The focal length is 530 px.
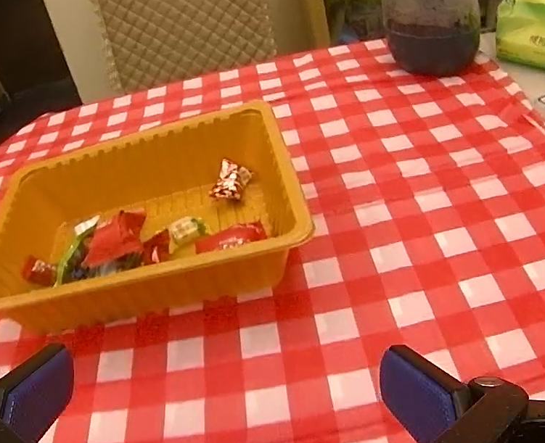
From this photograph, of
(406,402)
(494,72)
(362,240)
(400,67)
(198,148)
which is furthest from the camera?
(400,67)

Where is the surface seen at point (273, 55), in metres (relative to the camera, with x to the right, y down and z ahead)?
(0.008, -0.422, 1.339)

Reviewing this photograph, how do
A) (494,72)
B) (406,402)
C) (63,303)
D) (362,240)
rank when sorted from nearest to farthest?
(406,402) < (63,303) < (362,240) < (494,72)

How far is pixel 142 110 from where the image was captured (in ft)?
2.44

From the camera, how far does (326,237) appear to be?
45.5 cm

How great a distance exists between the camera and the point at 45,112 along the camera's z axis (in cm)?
289.6

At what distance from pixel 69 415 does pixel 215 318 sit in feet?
0.43

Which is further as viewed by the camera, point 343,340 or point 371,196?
point 371,196

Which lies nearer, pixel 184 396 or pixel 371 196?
pixel 184 396

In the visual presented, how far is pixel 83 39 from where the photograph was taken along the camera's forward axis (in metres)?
1.51

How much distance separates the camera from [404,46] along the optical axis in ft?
2.12

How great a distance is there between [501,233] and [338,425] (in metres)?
0.21

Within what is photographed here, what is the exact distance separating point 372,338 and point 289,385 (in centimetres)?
6.6

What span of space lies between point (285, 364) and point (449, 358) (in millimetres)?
111

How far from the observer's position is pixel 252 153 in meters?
0.53

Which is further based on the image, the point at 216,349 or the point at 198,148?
the point at 198,148

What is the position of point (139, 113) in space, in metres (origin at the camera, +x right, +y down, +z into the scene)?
(-0.184, -0.152, 0.733)

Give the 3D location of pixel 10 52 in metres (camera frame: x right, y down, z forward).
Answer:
(-1.663, -1.094, 3.070)

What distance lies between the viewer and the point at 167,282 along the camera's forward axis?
1.273 feet

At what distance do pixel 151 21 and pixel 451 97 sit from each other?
0.91 metres

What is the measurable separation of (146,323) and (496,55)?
0.57 m

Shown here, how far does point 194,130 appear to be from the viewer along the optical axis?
20.54 inches

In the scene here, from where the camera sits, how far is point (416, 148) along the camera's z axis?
53.3cm
